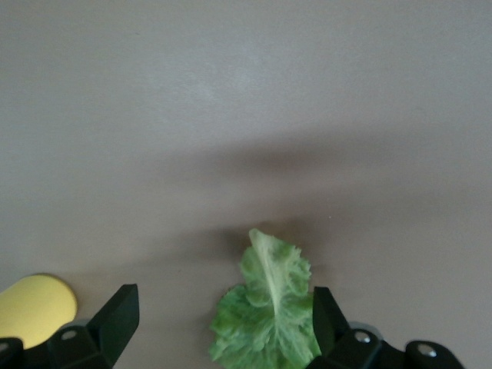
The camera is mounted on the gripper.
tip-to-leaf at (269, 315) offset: 3.1 cm right, 7.1 cm down and 9.9 cm forward
